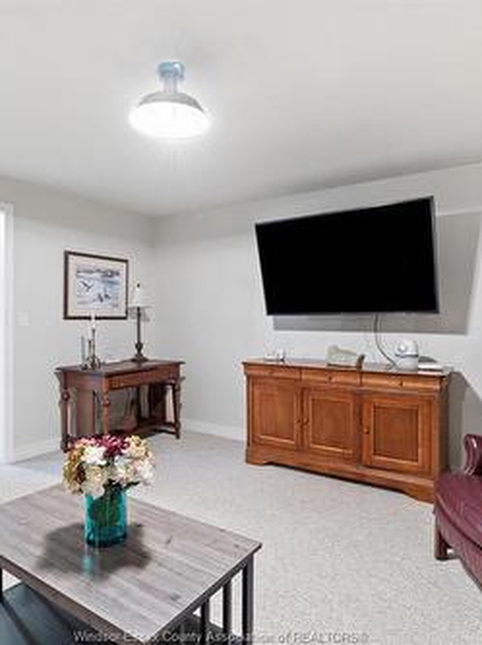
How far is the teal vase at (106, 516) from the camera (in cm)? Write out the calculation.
Opposite edges: (108, 487), (108, 546)
Actual size ≈ 19.8 cm
Size in pixels = 546 - 487 = 59 px
Focal length ≈ 450 px
Distance = focal length × actual size / size in pixels = 450 × 19.8 / 59 = 151.0 cm
